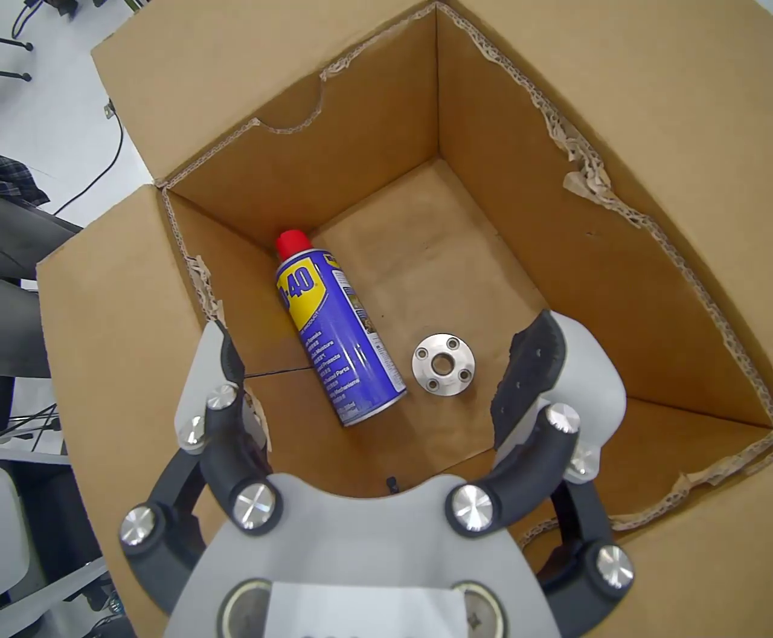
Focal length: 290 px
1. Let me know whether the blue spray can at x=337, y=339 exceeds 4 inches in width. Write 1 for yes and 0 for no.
0
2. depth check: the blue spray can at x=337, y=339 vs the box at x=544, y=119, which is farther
The blue spray can is further.
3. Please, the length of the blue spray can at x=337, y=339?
About 8 inches.
